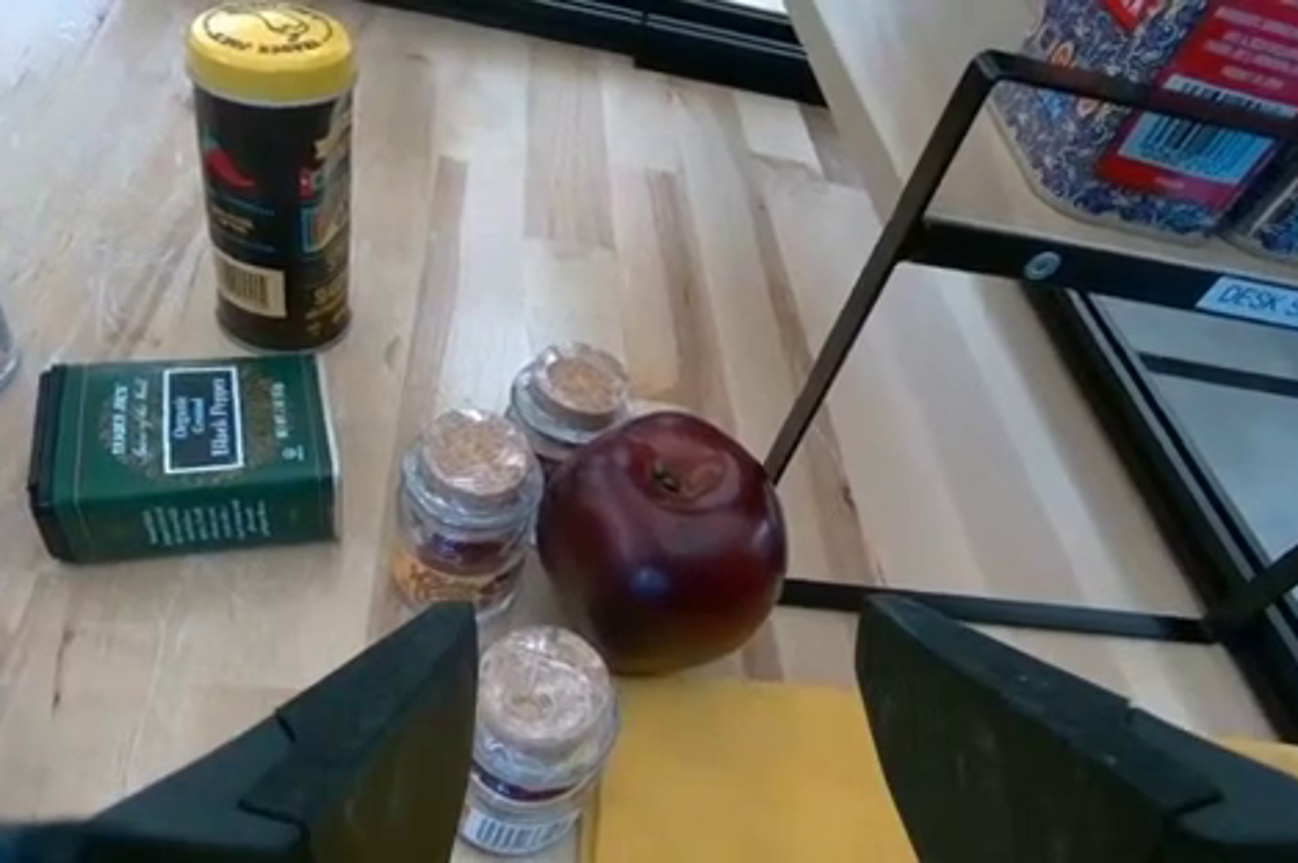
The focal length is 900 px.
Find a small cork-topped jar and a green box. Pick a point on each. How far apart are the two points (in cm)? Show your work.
Small cork-topped jar: at (471, 482), depth: about 23.6 cm
Green box: at (184, 446), depth: about 25.6 cm
Offset in the image plane: about 8.6 cm
Depth offset = 25.6 - 23.6 = 2.0 cm
Total distance = sqrt(offset in the image plane^2 + depth offset^2) = sqrt(8.6^2 + 2.0^2) = 8.8 cm
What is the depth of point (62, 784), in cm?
22.1
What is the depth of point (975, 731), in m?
0.079
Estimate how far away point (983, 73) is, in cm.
17.6
